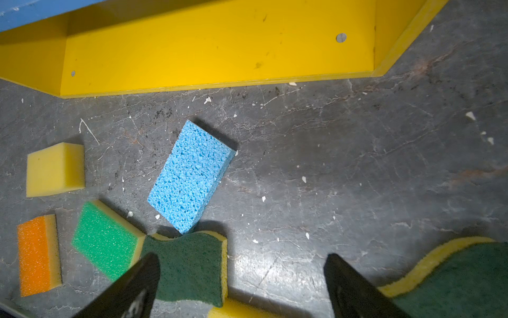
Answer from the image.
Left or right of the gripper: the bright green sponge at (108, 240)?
left

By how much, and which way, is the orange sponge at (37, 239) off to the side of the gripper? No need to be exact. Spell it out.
left by thirty-five centimetres

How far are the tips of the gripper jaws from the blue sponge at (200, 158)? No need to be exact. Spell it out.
fifteen centimetres

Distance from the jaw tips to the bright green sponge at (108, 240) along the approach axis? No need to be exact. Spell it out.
twelve centimetres

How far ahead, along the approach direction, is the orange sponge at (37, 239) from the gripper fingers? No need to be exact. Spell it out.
sixteen centimetres

